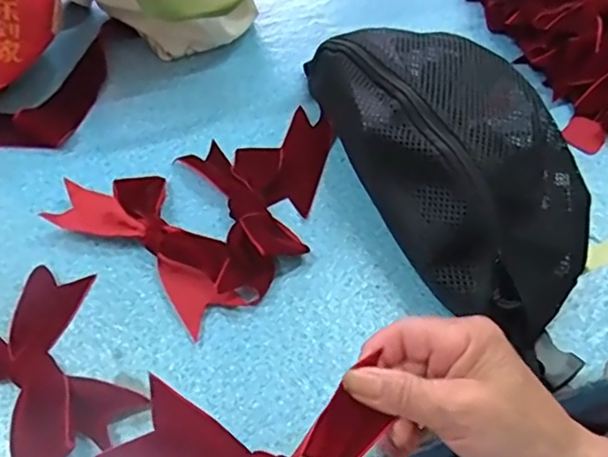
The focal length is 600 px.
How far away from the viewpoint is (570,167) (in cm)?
41.5

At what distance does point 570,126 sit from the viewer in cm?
51.8

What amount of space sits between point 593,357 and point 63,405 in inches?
13.20

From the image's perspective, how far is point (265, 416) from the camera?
14.40 inches

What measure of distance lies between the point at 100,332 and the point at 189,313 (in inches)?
2.35

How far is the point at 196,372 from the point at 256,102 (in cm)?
25.1

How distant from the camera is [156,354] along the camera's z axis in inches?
15.31

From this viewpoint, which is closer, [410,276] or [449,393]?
[449,393]

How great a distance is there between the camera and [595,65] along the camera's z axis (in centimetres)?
52.1

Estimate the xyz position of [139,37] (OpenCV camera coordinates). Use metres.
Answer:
(-0.157, -0.182, 0.571)

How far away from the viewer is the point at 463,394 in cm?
28.9

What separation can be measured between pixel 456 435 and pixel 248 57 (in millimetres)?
399

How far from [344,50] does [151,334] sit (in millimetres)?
252

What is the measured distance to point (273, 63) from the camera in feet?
1.837

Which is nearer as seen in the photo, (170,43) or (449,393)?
(449,393)

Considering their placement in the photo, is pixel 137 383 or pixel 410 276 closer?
pixel 137 383

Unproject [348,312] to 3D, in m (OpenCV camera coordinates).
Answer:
(0.030, 0.058, 0.410)

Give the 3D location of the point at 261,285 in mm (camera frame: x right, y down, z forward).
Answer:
(-29, 39, 411)

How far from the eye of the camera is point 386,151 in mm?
409

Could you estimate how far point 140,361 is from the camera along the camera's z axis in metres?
0.385

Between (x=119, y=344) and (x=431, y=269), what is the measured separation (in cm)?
21.0

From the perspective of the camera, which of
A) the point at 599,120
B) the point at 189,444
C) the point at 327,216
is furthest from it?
the point at 599,120

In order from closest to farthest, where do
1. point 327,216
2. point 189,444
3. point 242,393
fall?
1. point 189,444
2. point 242,393
3. point 327,216
